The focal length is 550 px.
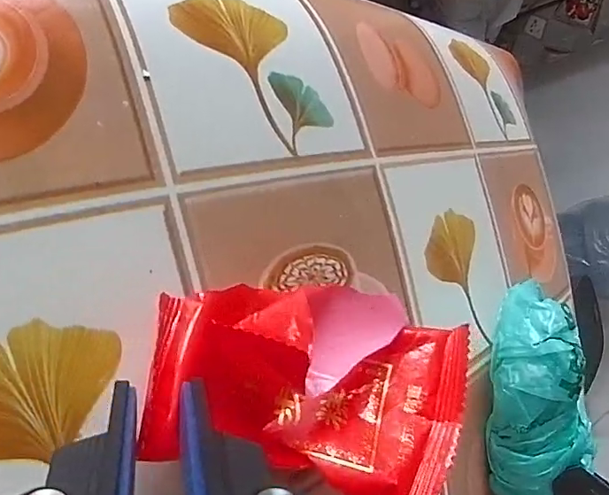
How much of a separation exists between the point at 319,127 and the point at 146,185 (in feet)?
0.26

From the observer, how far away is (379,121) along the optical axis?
0.748 feet

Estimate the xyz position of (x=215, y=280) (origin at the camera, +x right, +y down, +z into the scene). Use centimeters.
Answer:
(-2.6, 0.9, 15.6)

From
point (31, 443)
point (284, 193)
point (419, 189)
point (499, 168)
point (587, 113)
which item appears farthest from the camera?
point (587, 113)

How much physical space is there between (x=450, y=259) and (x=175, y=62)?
0.15 metres

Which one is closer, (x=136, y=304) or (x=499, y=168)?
(x=136, y=304)

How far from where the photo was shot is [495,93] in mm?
327

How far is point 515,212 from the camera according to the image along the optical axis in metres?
0.31

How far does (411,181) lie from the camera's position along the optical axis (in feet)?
0.77

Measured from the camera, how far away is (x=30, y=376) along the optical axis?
114mm

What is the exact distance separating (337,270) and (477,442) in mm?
119

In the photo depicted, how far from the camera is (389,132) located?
231 mm

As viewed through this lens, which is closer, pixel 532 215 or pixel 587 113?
pixel 532 215

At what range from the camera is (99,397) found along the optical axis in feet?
0.41

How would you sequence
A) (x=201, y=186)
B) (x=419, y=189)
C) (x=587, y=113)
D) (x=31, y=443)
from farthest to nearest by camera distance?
(x=587, y=113)
(x=419, y=189)
(x=201, y=186)
(x=31, y=443)

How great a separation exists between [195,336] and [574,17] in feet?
4.76

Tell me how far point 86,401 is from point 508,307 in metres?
0.20

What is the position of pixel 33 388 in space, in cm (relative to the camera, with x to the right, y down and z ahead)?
(-6.3, 3.4, 11.4)

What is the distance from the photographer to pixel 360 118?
21.9 centimetres

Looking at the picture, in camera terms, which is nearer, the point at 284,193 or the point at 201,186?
the point at 201,186

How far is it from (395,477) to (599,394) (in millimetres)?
1739

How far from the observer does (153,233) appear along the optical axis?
14.5 cm

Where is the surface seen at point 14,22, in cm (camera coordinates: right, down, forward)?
(-7.8, -6.6, 12.9)
